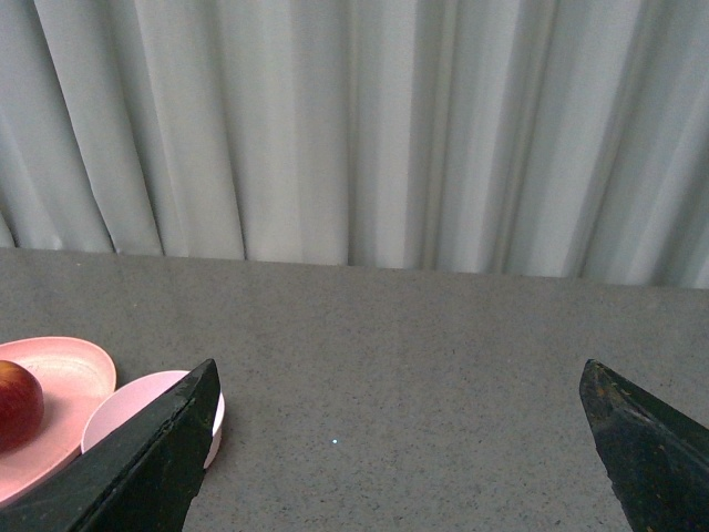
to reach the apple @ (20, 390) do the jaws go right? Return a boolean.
False
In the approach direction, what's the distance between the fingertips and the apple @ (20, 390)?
218 millimetres
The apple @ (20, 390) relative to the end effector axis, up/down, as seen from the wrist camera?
Down 229 millimetres
